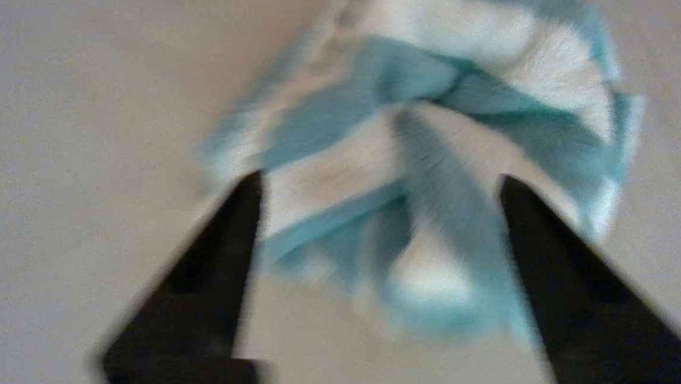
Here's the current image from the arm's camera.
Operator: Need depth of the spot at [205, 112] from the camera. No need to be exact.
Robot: 0.25 m
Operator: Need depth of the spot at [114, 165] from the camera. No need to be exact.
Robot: 0.25 m
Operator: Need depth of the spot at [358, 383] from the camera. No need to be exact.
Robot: 0.23 m
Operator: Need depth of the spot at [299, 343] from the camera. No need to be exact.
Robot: 0.23 m
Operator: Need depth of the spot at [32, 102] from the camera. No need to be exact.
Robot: 0.25 m
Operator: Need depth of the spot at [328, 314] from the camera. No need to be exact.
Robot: 0.23 m
